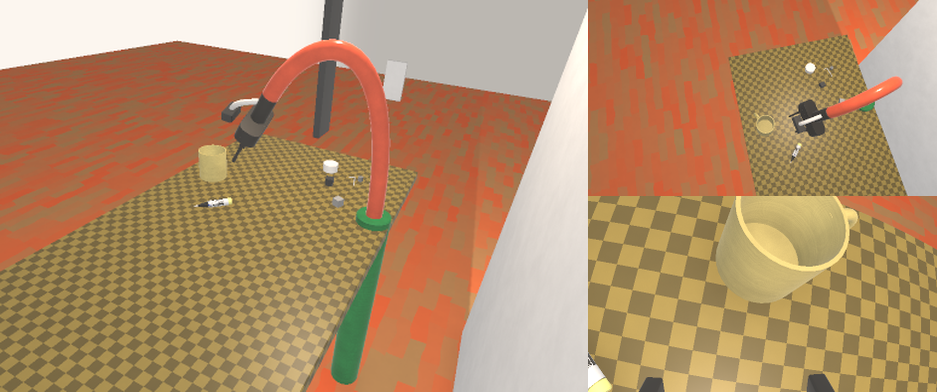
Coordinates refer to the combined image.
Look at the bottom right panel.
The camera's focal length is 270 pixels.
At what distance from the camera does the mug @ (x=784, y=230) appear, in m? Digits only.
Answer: 0.250
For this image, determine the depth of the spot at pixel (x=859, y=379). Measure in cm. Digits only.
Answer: 24.6
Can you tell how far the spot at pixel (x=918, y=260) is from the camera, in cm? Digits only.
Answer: 31.9
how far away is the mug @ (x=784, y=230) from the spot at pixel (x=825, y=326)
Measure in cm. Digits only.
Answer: 9.7
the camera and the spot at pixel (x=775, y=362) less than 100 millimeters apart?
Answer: Nope.
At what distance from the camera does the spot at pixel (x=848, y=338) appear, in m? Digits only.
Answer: 0.253
